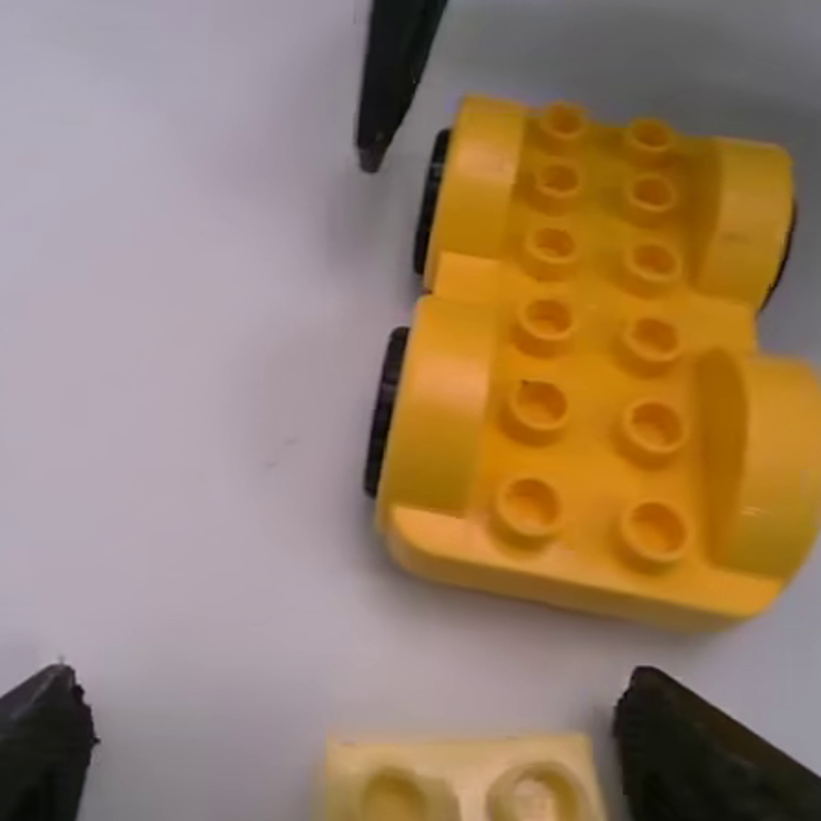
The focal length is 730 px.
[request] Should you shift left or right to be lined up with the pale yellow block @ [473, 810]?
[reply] The pale yellow block @ [473, 810]? right.
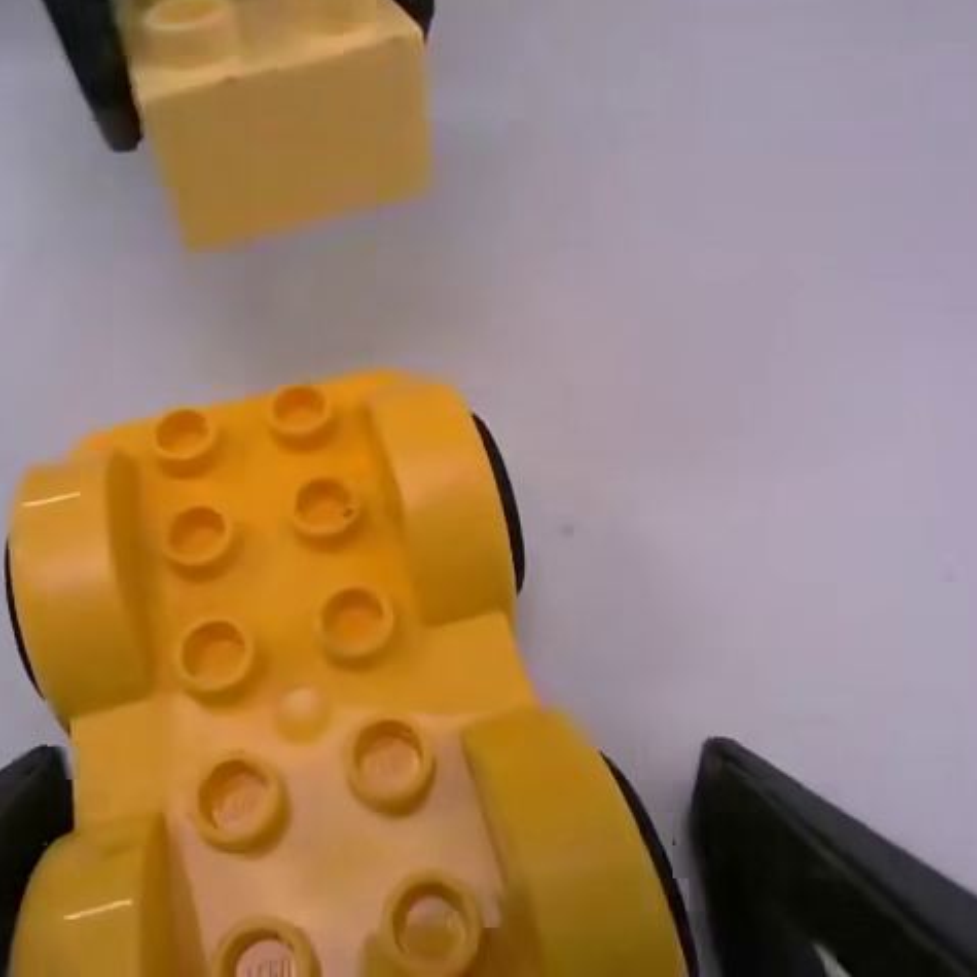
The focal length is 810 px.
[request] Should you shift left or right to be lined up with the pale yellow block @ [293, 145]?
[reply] The pale yellow block @ [293, 145]? left.
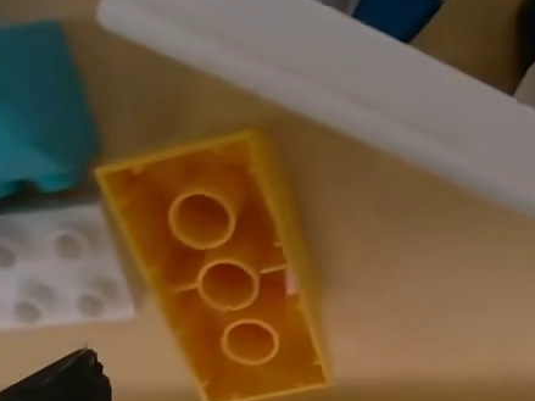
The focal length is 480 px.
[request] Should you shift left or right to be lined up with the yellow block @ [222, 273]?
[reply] The yellow block @ [222, 273]? left.
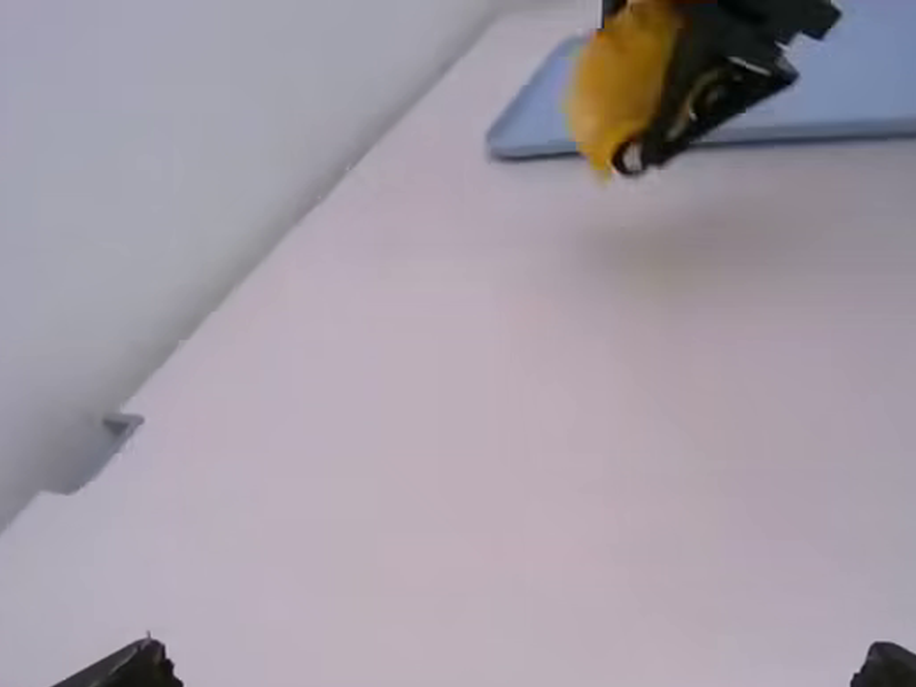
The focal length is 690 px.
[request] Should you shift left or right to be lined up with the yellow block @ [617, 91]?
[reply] The yellow block @ [617, 91]? right.
